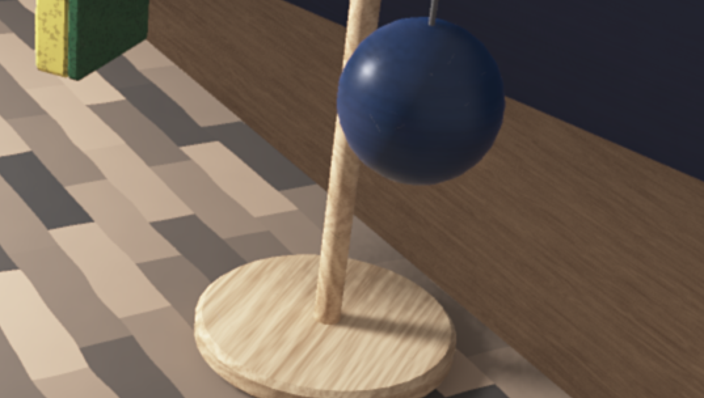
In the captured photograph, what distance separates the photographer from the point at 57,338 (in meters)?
0.706

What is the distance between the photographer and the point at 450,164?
561 millimetres

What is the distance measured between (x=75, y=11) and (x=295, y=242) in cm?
20.3

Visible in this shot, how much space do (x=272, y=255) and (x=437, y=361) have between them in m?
0.140

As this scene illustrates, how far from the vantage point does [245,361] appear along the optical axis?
2.236 ft

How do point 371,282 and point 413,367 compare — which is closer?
point 413,367

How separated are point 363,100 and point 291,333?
7.38 inches

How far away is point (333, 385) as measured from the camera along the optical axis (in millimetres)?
673

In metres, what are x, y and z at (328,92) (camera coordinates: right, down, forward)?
(-0.048, -0.216, 2.946)

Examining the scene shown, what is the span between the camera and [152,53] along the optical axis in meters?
1.038

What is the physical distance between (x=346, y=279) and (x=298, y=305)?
0.039 m

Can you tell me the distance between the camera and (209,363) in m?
0.695

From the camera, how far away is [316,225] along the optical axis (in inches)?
32.94

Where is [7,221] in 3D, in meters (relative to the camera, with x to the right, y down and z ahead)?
(-0.191, 0.013, 0.801)

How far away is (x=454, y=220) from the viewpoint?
8.242ft
